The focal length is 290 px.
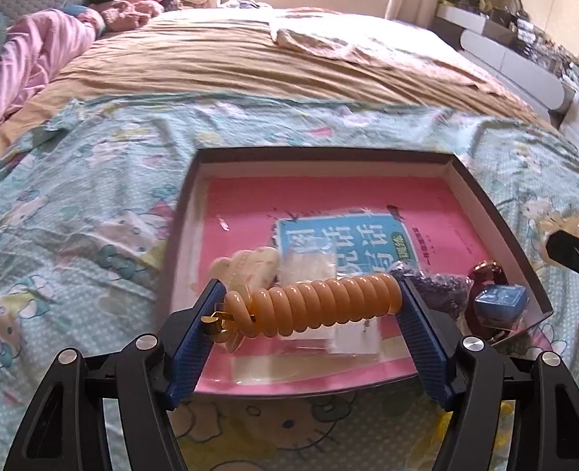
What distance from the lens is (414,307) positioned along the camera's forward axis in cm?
9.5

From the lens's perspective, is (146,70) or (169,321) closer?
(169,321)

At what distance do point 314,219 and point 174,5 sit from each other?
1.998m

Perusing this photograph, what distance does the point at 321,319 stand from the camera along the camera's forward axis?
0.329 feet

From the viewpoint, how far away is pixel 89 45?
754mm

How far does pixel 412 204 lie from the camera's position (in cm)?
29.8

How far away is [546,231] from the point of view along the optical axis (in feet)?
0.899

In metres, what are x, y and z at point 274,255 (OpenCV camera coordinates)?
(-0.010, 0.014, 0.208)

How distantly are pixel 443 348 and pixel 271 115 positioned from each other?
409 millimetres

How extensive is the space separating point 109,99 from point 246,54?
1.174 feet

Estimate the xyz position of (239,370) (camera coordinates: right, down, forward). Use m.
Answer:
(-0.034, 0.090, 0.179)

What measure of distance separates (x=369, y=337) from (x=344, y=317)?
10.4cm

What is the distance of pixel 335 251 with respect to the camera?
24.7 cm

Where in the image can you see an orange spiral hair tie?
(316, 307)

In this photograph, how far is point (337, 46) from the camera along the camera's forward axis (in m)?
0.673

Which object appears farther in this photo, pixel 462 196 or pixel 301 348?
pixel 462 196

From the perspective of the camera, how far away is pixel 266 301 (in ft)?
0.317

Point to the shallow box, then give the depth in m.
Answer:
(511, 238), 0.228 m

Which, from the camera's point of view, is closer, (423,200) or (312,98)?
(423,200)
